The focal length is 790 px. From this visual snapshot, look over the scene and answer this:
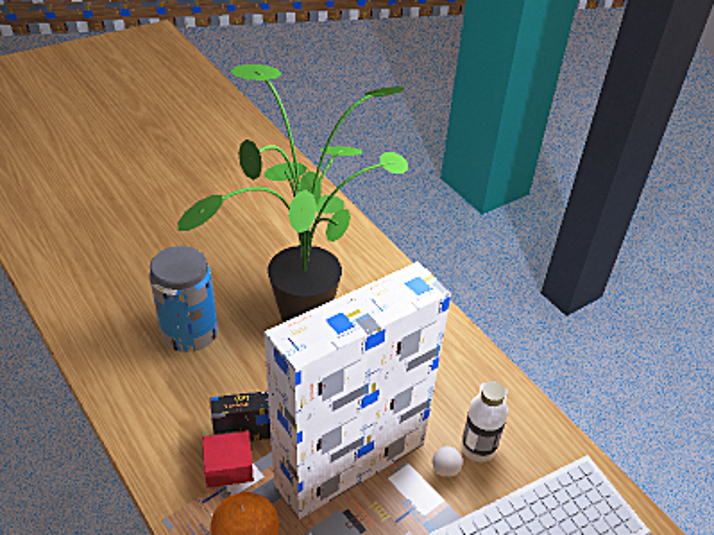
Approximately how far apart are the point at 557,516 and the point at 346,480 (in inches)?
10.66

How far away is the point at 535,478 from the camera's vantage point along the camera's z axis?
1020 mm

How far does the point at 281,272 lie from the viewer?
45.19 inches

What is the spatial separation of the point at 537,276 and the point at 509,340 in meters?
0.322

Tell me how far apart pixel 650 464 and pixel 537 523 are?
50.33 inches

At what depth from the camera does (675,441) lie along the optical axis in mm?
2131

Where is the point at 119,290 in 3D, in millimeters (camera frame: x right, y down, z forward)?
(-364, 37, 1242)

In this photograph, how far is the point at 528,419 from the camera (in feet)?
3.577

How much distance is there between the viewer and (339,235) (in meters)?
1.011

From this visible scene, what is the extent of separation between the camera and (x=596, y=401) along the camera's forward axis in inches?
87.54

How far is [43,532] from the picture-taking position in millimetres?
1887

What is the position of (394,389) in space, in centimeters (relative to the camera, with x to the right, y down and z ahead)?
(4.4, 14.2, 90.8)

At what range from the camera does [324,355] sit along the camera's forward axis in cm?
78.1

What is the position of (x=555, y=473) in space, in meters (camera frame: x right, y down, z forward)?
(0.262, 0.272, 1.010)

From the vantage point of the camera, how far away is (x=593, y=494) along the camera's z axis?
0.985m
